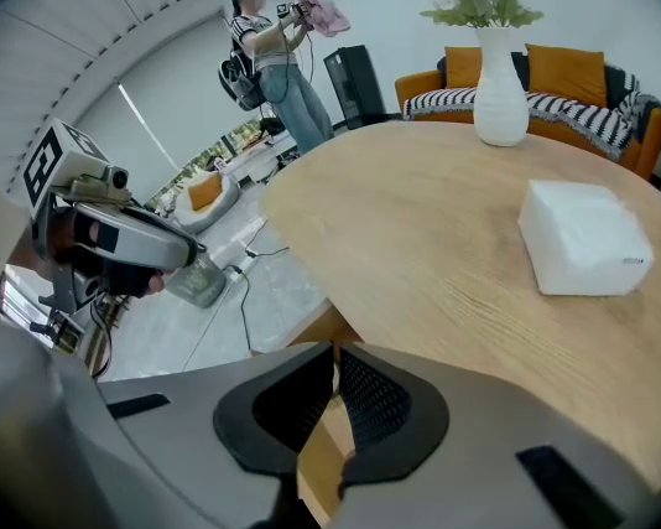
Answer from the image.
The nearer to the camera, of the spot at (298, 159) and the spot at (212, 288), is the spot at (298, 159).
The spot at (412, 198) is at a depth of 22.9 cm.
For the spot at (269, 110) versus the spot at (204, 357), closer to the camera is the spot at (204, 357).
